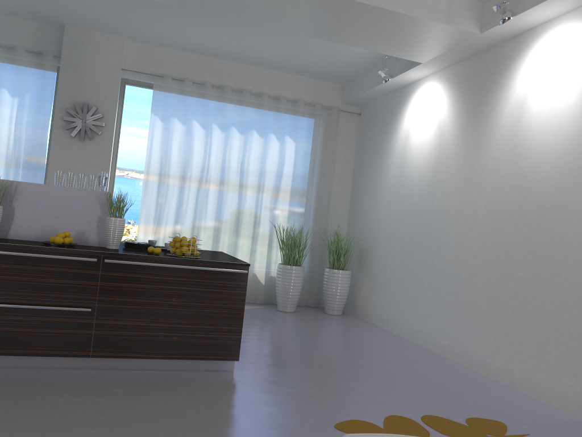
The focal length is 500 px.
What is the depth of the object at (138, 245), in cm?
436.5
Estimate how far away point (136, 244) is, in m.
4.356
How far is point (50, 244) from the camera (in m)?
3.759
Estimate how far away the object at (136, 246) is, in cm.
436.5
